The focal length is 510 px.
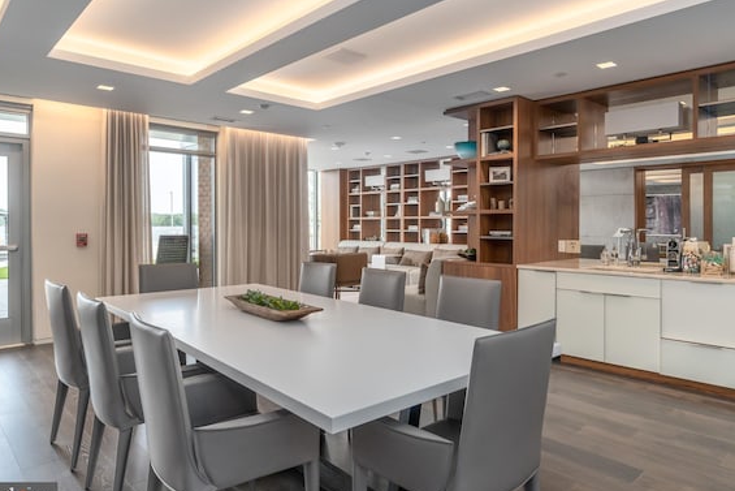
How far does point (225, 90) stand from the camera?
15.4ft

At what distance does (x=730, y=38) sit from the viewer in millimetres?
3170

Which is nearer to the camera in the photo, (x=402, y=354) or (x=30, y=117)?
(x=402, y=354)

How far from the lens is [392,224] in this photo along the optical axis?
11082 mm

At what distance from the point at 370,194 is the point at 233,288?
7.45 metres

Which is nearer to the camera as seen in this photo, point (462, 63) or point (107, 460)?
point (107, 460)

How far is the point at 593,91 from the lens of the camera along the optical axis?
4.43 metres

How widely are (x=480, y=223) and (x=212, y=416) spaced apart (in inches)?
143

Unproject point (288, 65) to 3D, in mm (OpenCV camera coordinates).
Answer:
(-666, -1513, 4248)

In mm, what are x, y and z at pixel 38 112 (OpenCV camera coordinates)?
(-3399, -1374, 5310)

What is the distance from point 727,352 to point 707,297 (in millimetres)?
405

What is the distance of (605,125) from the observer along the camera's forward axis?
15.0 ft

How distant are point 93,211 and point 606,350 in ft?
17.7

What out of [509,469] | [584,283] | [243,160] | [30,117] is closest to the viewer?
[509,469]

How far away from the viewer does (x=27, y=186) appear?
534cm

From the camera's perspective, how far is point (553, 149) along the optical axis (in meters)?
4.94

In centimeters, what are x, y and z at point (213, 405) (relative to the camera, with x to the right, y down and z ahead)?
(-63, 66, 211)

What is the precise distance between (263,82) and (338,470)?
151 inches

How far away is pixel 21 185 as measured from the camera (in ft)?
17.5

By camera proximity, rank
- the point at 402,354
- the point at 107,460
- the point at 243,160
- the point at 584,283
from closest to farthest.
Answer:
the point at 402,354 → the point at 107,460 → the point at 584,283 → the point at 243,160

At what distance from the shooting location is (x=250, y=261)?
6835mm

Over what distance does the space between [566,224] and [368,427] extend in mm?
4377
